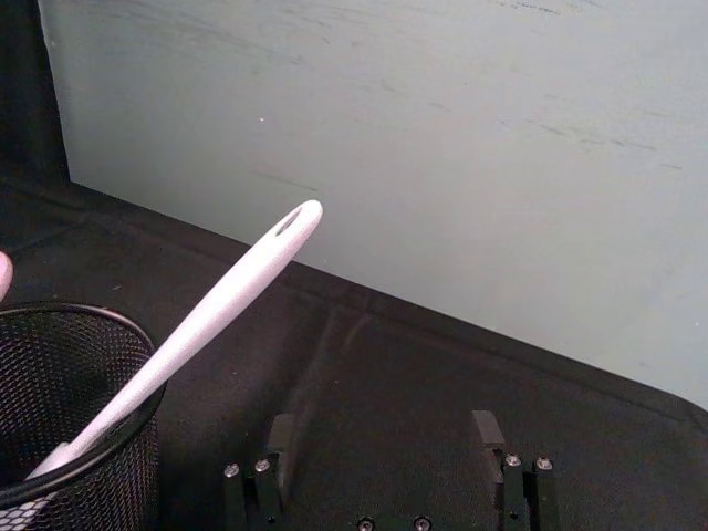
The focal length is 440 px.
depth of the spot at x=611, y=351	71 cm.
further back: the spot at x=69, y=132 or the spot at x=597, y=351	The spot at x=69, y=132.
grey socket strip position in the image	No grey socket strip visible.
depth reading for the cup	20 cm.
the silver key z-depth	No silver key visible.
